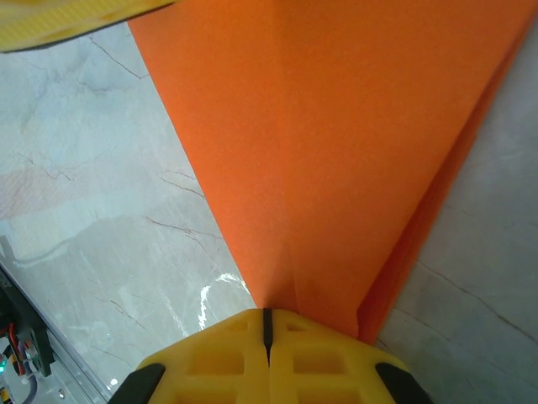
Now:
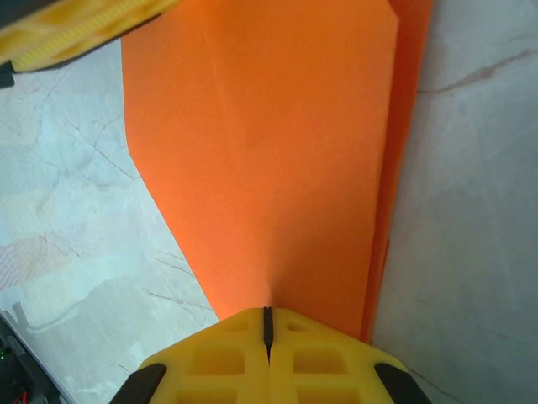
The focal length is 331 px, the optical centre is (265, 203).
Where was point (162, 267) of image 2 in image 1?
[169, 189]
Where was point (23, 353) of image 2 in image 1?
[9, 285]
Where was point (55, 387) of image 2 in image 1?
[42, 320]
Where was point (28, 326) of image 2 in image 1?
[14, 260]
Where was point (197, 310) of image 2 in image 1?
[209, 241]
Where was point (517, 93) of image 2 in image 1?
out of view
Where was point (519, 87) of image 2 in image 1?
out of view
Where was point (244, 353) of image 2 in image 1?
on the gripper
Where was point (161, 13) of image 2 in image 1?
moved
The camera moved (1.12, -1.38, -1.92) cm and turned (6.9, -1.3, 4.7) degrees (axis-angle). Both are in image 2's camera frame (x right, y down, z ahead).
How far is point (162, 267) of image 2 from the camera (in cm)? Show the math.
Match in image 1: (169, 189)
Lens distortion: small
Without the rotation = (169, 189) rotated by (-6.9, 1.3, -4.7) degrees = (178, 236)
Shift in y = 236 - 267 = -31 px
Pixels from centre = 236 - 203 = 33 px
Depth = (focal length * move down - pixels from centre * move ahead) / shift = (331 * (-1.38) - 33 * (-1.92)) / (-31) = (-456.78 - (-63.36)) / (-31) = -393.42 / (-31) = 12.7 cm
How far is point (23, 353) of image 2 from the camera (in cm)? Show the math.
Match in image 1: (9, 285)
Lens distortion: small
Without the rotation = (9, 285) rotated by (-6.9, 1.3, -4.7) degrees = (20, 348)
Shift in y = 348 - 353 = -5 px, too small to triangulate
Depth: about 35.3 cm
